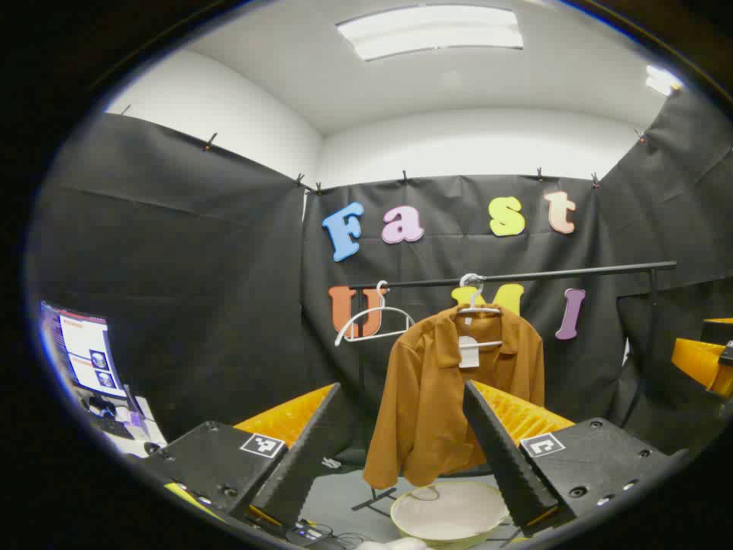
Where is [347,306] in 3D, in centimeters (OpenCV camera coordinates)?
(-9.6, 17.8, 120.2)

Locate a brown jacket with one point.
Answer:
[446,397]

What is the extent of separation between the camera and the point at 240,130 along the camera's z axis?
1269 mm

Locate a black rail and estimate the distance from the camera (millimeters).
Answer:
(530, 276), 417 millimeters

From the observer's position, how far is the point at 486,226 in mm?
1057

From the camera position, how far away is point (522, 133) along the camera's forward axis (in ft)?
4.430

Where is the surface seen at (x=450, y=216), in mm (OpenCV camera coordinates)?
(413, -335, 1133)

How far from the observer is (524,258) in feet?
3.160

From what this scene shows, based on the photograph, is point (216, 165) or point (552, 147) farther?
point (552, 147)

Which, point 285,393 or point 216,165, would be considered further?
point 285,393

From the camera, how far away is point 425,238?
1.150m

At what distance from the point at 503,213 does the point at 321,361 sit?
1290mm

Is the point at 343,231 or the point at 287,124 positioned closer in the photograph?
the point at 343,231

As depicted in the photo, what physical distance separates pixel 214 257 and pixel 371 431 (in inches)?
47.64

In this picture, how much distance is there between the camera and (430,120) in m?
1.664

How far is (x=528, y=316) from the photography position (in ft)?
3.022

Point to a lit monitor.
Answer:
(83, 355)

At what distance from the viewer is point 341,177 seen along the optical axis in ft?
6.015

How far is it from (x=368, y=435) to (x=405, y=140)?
2312 mm

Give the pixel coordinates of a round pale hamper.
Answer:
(450, 513)

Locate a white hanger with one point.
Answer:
[473, 308]

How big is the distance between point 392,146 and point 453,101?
818mm
